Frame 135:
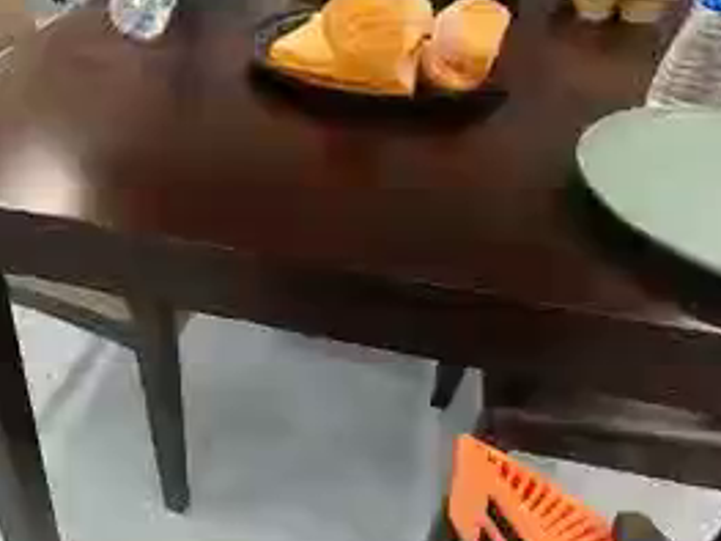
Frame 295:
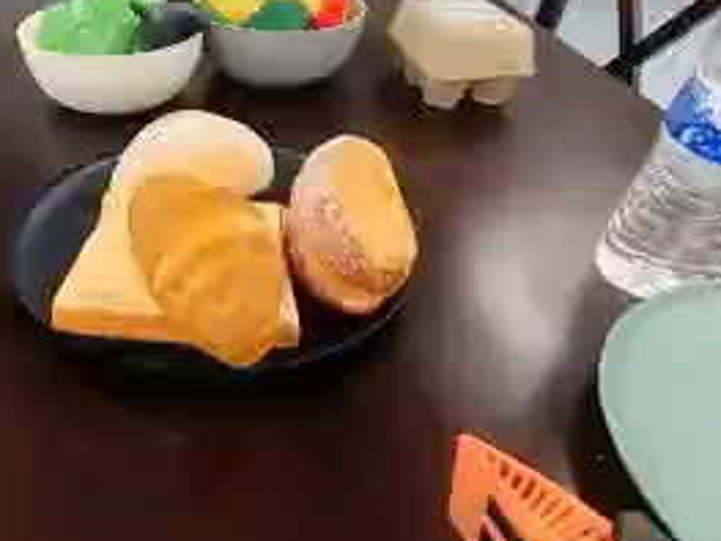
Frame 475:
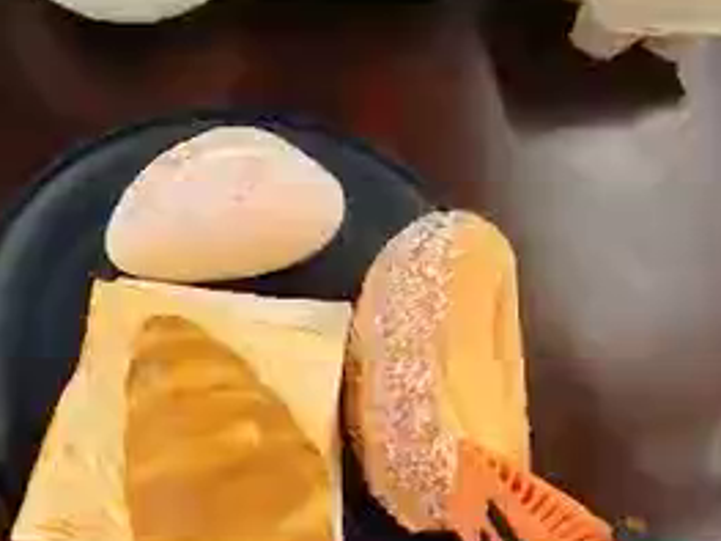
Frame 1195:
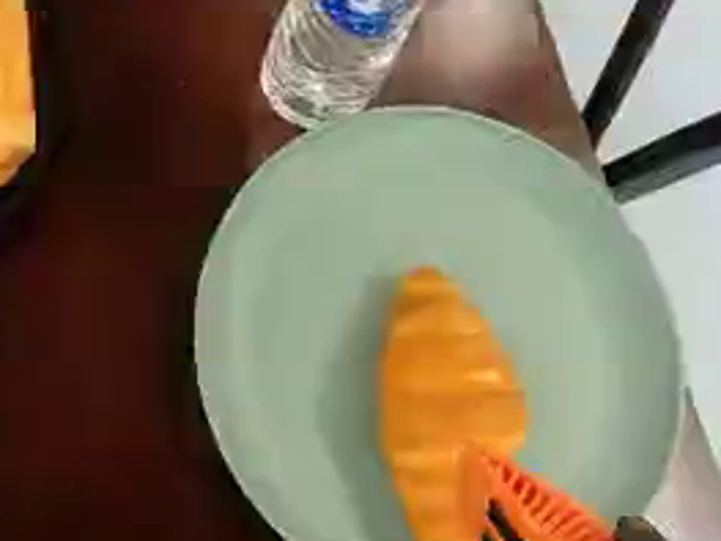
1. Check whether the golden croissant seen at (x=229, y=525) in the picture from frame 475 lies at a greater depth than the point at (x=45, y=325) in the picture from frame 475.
no
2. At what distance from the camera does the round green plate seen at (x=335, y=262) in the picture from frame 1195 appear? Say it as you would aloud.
fourteen inches
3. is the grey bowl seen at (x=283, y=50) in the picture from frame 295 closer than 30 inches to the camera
yes
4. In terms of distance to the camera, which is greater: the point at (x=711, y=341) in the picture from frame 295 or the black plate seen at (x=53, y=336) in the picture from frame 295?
the point at (x=711, y=341) in the picture from frame 295
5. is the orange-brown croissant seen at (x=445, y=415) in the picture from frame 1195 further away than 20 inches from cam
no
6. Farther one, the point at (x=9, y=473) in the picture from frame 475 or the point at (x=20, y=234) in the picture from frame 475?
the point at (x=20, y=234) in the picture from frame 475
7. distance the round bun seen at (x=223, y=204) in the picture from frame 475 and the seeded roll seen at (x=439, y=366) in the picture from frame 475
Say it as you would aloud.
four inches
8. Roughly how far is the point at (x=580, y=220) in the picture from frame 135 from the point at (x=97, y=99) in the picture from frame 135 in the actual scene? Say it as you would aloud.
fifteen inches
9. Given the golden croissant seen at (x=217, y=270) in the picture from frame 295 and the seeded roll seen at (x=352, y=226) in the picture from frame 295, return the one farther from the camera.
the seeded roll
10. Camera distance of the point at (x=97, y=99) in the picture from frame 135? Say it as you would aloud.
twenty-one inches
